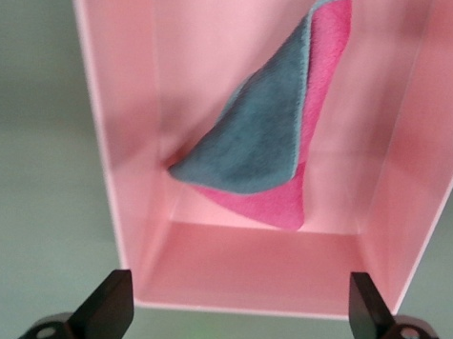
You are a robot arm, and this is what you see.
Q: Relative to where the hand is now, is the cloth at pixel [267, 140] left or right?
A: It's right for the cloth at pixel [267, 140].
Q: Suppose you drive the end effector forward by 300 mm. Would you still come up short of the cloth at pixel [267, 140]? Yes or no?
A: no
Q: In the gripper's own frame, where vertically is the cloth at pixel [267, 140] compared with the gripper's line of pointing, in millimeters? A rough figure will do.
A: Around 47 mm up, I think.
